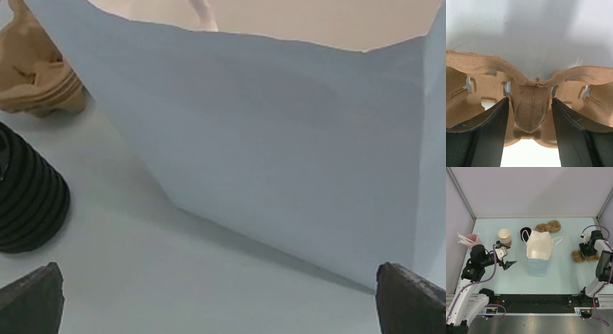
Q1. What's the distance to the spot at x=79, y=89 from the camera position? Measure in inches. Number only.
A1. 20.9

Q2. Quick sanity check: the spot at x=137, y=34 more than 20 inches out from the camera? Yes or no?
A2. no

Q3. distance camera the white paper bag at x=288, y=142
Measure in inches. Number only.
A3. 9.5

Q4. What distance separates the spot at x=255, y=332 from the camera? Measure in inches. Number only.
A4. 15.5

